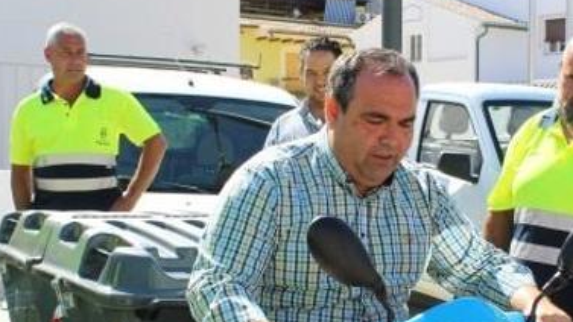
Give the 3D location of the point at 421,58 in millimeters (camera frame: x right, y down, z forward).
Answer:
(5046, -3814, 40709)

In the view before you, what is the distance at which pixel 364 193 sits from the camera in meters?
3.02

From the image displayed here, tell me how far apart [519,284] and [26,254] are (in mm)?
1862

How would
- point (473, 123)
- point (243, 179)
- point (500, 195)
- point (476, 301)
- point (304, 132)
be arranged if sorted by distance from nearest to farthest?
point (476, 301), point (243, 179), point (500, 195), point (304, 132), point (473, 123)

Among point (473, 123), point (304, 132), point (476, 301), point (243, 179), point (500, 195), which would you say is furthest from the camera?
point (473, 123)

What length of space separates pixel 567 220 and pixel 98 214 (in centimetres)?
182

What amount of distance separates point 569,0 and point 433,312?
26505 mm

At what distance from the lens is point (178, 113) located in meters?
7.79

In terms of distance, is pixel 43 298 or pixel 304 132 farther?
pixel 304 132

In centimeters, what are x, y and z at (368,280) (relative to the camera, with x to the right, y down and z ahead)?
(17, 25, 226)

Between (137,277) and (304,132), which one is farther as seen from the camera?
(304,132)

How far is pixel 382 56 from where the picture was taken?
2.93 meters

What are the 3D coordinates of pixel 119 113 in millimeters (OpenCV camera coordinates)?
(-966, -274, 6447)

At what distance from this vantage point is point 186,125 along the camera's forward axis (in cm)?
776

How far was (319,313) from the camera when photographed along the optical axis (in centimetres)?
296

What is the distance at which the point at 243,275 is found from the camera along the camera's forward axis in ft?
9.25

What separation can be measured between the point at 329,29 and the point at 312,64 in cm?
2652

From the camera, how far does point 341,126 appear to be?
2.96 meters

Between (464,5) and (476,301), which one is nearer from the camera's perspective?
(476,301)

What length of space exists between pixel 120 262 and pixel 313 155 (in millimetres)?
658

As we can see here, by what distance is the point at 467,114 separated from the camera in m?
7.11

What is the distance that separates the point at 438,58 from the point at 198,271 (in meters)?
37.9

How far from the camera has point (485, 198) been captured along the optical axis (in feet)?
21.9
